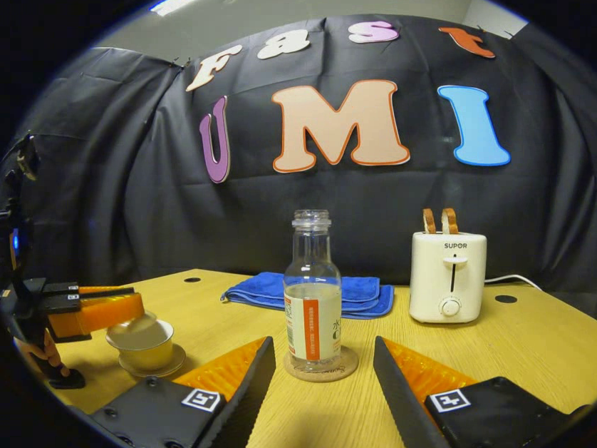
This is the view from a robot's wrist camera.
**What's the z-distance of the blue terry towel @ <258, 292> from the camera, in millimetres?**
462 millimetres

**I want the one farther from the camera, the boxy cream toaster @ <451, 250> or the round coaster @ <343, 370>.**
the boxy cream toaster

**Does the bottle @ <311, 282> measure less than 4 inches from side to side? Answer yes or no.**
yes

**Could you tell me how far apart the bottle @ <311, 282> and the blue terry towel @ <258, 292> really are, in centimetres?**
31.0 centimetres

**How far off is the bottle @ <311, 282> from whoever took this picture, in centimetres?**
19.6 centimetres

